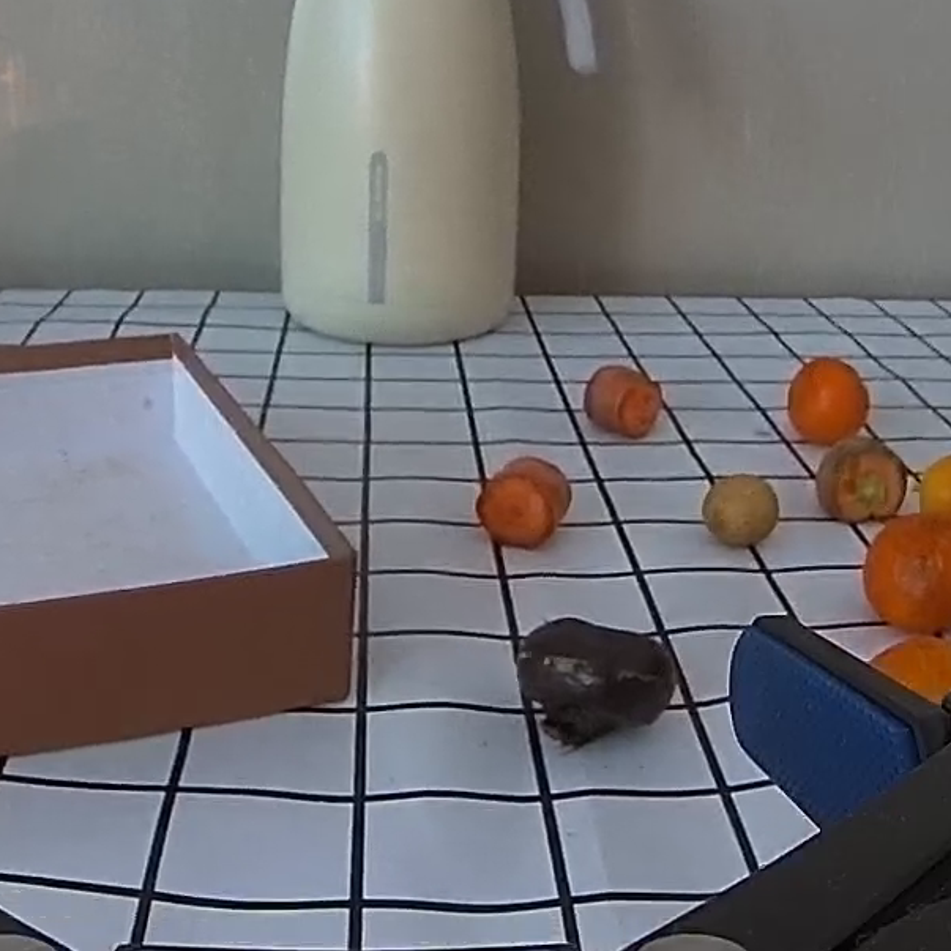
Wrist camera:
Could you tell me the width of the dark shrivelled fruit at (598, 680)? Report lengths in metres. 0.042 metres
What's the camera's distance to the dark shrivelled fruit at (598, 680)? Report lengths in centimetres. 29.5 centimetres
